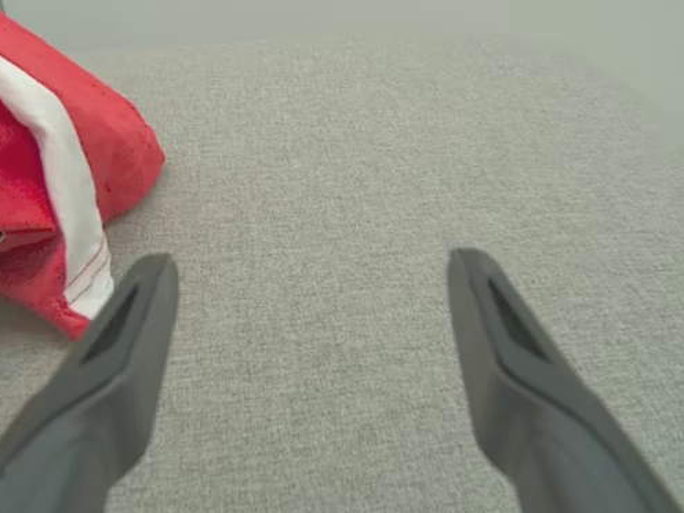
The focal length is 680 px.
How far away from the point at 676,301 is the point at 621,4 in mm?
718

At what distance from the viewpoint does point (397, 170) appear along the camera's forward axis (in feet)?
1.082

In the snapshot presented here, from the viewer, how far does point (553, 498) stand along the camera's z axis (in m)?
0.072

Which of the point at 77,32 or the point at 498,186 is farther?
the point at 77,32

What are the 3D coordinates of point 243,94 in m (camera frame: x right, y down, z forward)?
(-0.057, -0.093, 0.385)

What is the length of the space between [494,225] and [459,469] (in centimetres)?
12.4

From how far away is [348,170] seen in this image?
326mm

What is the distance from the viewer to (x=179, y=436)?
209mm

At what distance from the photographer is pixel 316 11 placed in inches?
31.19

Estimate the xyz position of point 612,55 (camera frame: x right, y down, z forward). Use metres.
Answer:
(0.357, -0.266, 0.914)

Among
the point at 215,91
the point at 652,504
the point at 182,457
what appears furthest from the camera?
the point at 215,91

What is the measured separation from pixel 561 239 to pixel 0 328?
0.226m

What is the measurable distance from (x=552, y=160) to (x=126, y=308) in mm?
300

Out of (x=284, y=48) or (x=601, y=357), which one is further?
(x=284, y=48)

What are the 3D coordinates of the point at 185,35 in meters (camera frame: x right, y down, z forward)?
(-0.184, -0.260, 0.775)

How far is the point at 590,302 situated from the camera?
27.0 cm

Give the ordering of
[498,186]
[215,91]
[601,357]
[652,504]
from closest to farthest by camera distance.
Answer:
1. [652,504]
2. [601,357]
3. [498,186]
4. [215,91]

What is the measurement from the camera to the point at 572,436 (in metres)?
0.075

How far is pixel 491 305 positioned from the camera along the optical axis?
9.4 centimetres

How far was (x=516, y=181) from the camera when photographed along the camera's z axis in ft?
1.087

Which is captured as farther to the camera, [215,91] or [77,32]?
[77,32]

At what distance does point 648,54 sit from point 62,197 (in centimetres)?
90.8

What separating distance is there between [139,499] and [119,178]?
0.127 meters
